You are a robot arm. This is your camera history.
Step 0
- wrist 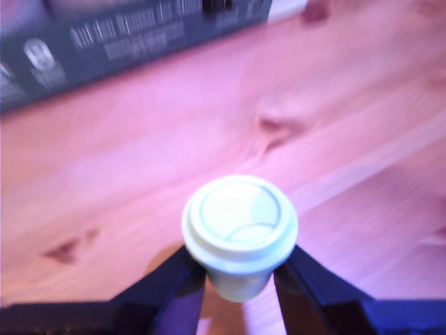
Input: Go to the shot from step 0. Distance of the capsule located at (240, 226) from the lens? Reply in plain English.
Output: In camera coordinates, the capsule located at (240, 226) has a depth of 9.1 cm.
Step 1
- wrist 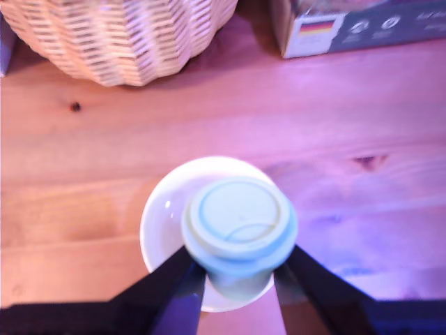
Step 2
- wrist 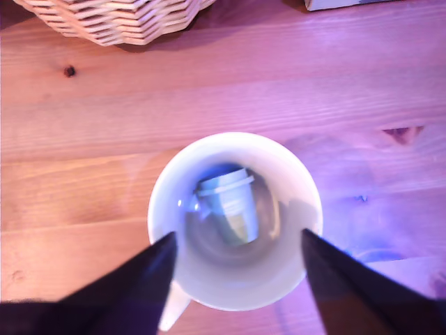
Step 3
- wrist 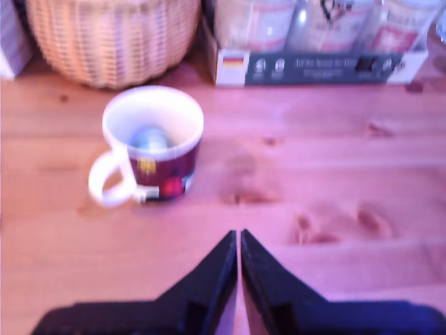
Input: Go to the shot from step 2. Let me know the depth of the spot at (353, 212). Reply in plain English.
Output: The depth of the spot at (353, 212) is 22.7 cm.
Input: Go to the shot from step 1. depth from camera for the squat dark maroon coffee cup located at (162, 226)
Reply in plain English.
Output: The camera is separated from the squat dark maroon coffee cup located at (162, 226) by 18.1 cm.
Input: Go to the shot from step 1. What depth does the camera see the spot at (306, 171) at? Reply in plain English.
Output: The z-distance from the camera to the spot at (306, 171) is 26.4 cm.
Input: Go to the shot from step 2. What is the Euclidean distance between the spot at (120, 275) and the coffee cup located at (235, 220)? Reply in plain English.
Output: The Euclidean distance from the spot at (120, 275) to the coffee cup located at (235, 220) measures 10.1 cm.
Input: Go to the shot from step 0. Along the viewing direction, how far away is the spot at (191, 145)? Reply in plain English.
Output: Seen from the camera, the spot at (191, 145) lies at a depth of 20.5 cm.
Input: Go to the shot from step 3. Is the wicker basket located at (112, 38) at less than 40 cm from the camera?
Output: yes
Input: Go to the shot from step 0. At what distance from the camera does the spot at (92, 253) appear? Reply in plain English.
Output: The spot at (92, 253) is at a depth of 16.6 cm.
